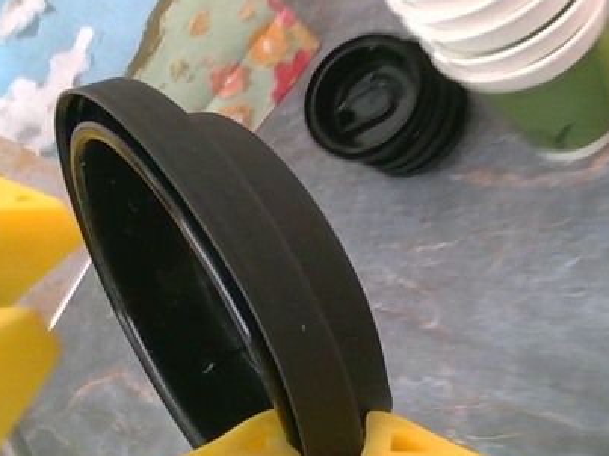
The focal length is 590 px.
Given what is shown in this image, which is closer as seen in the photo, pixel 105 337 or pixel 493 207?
pixel 493 207

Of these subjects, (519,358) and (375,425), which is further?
(519,358)

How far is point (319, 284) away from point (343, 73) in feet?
1.112

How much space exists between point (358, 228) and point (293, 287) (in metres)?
0.355

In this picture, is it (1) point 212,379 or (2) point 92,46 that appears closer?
(1) point 212,379

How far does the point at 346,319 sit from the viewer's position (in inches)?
3.68

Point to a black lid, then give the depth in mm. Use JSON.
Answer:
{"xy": [228, 304], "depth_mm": 76}

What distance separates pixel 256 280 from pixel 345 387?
0.019 m

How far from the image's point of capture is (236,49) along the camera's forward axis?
0.494m

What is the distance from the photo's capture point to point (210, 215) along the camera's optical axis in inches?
3.02

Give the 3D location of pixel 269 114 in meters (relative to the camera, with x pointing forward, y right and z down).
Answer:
(0.545, -0.031, -0.105)

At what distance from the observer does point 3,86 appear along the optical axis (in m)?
0.417

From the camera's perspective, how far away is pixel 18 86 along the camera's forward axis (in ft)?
1.384

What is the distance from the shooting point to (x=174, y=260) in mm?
166

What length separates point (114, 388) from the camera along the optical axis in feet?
1.763

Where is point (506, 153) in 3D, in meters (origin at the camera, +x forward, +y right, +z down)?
(0.375, 0.131, -0.049)

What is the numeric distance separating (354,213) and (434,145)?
0.089 m

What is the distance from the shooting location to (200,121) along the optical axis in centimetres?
10.4
